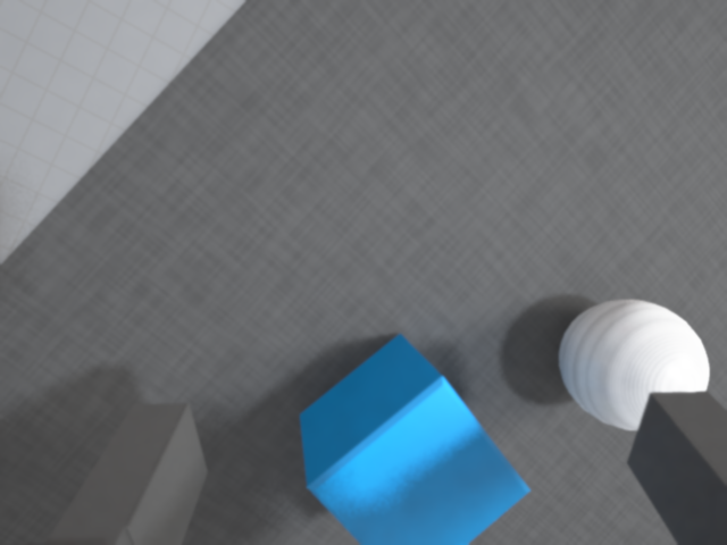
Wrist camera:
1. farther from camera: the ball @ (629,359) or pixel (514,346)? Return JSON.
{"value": "pixel (514,346)"}
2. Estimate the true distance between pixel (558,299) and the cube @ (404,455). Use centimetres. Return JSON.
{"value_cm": 8.7}
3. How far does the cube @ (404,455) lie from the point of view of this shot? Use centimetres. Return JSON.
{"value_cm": 11.5}
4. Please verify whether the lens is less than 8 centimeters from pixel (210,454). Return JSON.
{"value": false}
